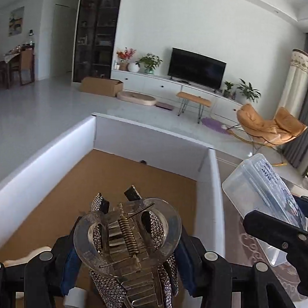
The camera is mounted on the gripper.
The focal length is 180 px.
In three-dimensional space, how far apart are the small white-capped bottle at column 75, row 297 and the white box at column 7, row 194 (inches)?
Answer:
7.0 inches
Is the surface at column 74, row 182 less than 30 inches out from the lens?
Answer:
yep
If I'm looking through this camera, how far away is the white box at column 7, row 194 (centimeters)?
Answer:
19.7 centimeters
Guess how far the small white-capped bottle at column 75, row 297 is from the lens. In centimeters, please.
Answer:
15.4 centimeters
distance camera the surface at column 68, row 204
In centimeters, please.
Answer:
30.2 centimeters
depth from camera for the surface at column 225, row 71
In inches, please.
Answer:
102.1 inches
